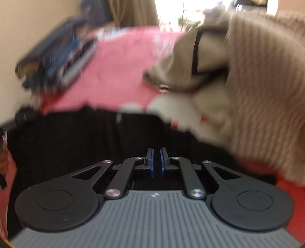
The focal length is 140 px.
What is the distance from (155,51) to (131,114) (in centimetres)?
23.9

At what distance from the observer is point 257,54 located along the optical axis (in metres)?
0.12

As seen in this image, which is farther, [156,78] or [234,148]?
[156,78]

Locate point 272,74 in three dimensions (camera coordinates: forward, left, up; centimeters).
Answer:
(12.2, -14.0, 5.4)

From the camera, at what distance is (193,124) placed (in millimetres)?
235

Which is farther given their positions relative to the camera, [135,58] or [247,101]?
[135,58]

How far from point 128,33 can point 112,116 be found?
445 millimetres

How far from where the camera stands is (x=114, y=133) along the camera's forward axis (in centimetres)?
24.4

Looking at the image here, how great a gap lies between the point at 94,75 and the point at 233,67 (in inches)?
14.34

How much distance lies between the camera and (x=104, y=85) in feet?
1.12

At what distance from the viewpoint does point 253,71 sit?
14.1 cm

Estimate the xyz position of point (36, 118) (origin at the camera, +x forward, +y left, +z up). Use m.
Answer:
(0.291, 0.323, 0.005)

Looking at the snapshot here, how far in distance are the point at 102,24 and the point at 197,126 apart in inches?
61.44

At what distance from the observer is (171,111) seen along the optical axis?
259 mm

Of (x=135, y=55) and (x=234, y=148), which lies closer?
(x=234, y=148)

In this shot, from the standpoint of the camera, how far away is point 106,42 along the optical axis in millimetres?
508

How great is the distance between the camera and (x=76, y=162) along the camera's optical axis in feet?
0.71
